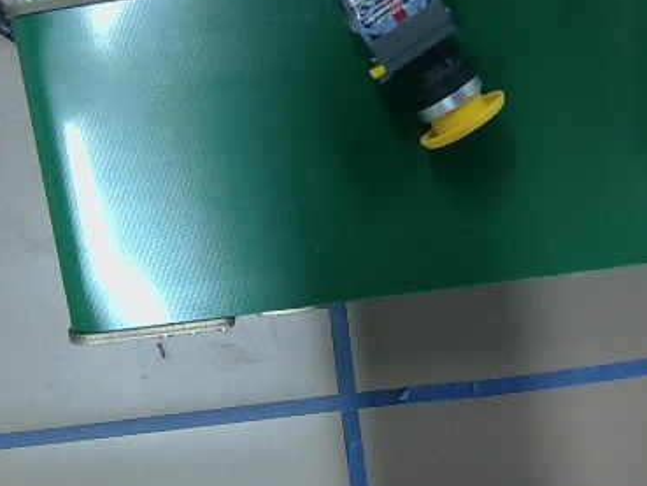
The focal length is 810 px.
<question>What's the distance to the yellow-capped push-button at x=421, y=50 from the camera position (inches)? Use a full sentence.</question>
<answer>The yellow-capped push-button at x=421, y=50 appears at a camera distance of 13.2 inches.</answer>
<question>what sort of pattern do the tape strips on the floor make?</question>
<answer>they cross each other in a plus shape.</answer>
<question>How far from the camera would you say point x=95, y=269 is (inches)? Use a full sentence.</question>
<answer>In this image, the depth of point x=95, y=269 is roughly 14.6 inches.</answer>
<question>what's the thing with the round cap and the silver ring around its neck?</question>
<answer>it looks like an industrial push-button switch.</answer>
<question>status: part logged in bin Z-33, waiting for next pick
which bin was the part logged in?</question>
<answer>bin Z-33</answer>
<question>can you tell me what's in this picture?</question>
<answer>a push-button with a yellow cap is lying on a shiny green surface, with blue tape lines crossing on the pale floor below.</answer>
